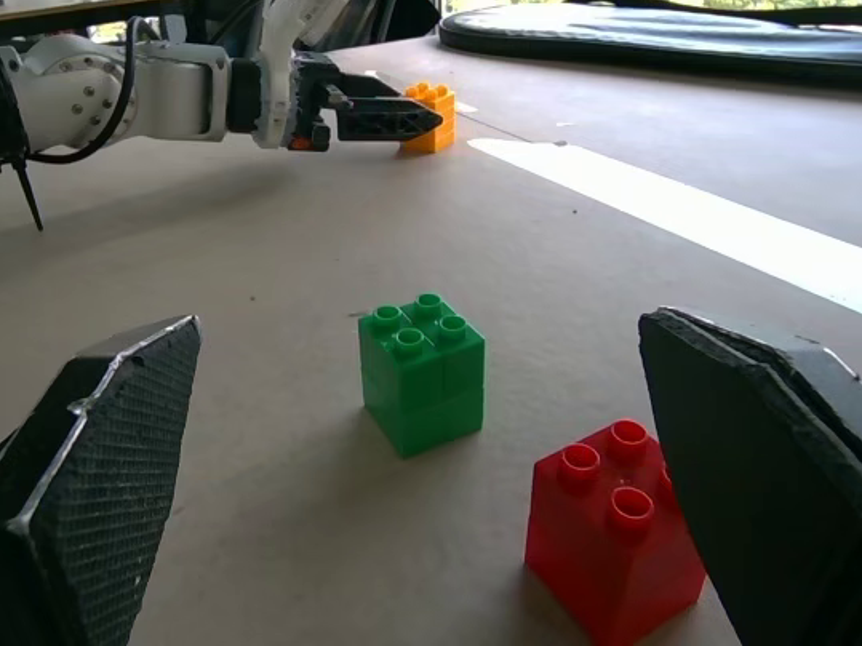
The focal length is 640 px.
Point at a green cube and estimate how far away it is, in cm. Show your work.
Location: (421, 373)
Opposite edges: (404, 304), (445, 442)
Size in the image = √((445 − 404)² + (442 − 304)²) = 144 px
True size ≈ 4.7 cm
Distance = focal length × true size ÷ size in the image = 640 × 4.7 ÷ 144 = 20.9 cm
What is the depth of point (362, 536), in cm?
17.7
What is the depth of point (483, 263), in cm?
30.9
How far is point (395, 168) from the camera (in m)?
0.43
